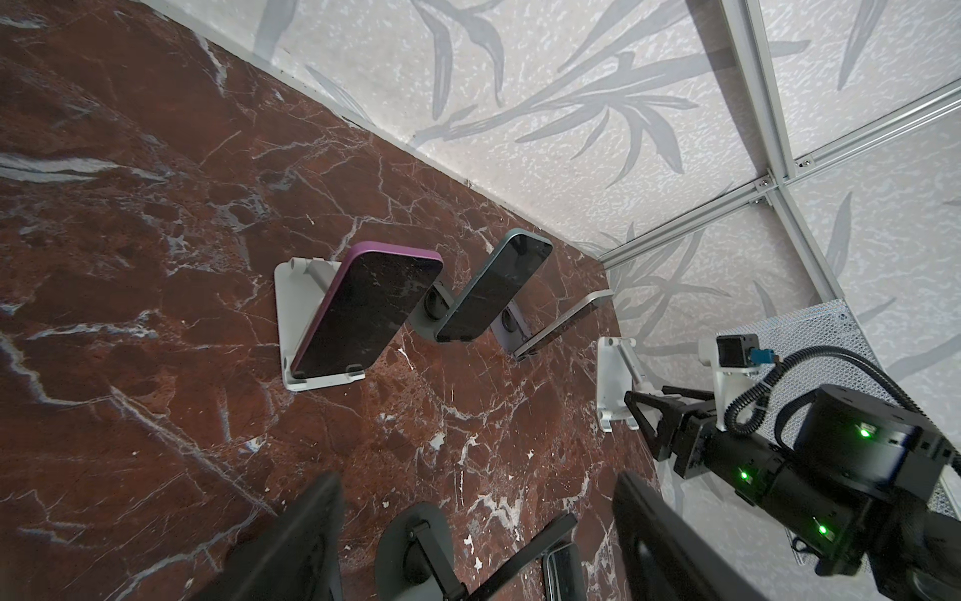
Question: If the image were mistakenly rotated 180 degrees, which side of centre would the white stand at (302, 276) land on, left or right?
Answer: Right

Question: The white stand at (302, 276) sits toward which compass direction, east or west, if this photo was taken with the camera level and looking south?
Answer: East

